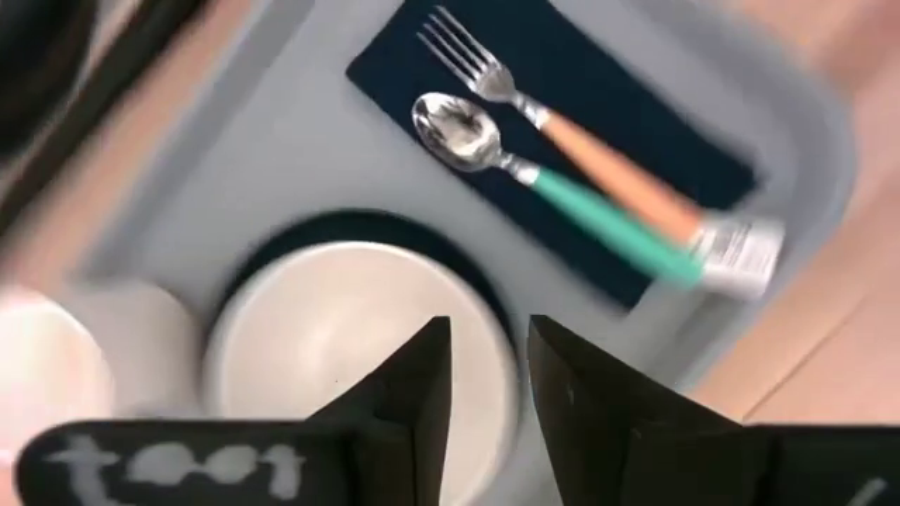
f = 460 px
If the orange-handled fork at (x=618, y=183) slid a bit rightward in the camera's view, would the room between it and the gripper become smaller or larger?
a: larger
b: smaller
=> a
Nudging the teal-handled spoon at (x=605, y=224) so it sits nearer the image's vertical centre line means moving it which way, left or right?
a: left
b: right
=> a
